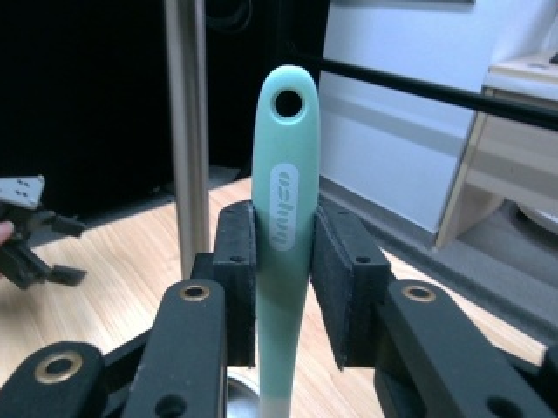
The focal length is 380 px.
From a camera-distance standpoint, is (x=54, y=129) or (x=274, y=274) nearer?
(x=274, y=274)

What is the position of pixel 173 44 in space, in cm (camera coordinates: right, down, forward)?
(-4.8, -7.5, 17.0)

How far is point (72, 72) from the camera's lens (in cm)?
126.6

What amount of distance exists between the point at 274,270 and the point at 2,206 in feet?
1.35

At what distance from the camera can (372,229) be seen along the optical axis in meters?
1.75

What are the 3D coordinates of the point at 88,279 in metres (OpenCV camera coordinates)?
(-0.273, 0.101, 0.521)

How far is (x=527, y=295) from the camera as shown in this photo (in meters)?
1.44

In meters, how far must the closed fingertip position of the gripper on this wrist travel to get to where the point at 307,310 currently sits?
0.41

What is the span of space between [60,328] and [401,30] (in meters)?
1.46

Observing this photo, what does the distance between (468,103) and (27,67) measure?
4.386ft

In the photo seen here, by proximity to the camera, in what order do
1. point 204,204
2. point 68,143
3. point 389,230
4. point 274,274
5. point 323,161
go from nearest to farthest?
point 274,274
point 204,204
point 68,143
point 389,230
point 323,161

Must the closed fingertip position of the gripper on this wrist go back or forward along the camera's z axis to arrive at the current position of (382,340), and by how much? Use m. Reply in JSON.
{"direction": "back", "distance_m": 0.038}

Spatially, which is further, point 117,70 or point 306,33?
point 306,33

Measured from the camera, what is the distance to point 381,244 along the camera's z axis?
5.408 ft

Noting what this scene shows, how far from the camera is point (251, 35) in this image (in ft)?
5.28

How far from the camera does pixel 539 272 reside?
155.4 centimetres

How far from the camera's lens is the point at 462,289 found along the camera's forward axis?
56.71 inches

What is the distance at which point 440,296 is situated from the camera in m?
0.07

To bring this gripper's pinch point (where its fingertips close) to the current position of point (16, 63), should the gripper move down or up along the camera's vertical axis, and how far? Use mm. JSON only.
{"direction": "up", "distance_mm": 470}

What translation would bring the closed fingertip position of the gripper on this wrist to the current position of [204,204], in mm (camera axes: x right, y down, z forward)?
(-42, -9, 100)

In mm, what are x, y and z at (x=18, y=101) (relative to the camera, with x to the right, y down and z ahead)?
(-864, -356, 1186)

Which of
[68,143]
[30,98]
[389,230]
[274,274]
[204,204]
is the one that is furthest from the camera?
[389,230]

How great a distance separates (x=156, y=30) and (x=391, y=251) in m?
1.28

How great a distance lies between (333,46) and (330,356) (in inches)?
59.70

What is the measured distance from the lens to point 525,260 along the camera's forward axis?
1.61m

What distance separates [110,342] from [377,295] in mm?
441

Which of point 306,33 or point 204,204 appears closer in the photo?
point 204,204
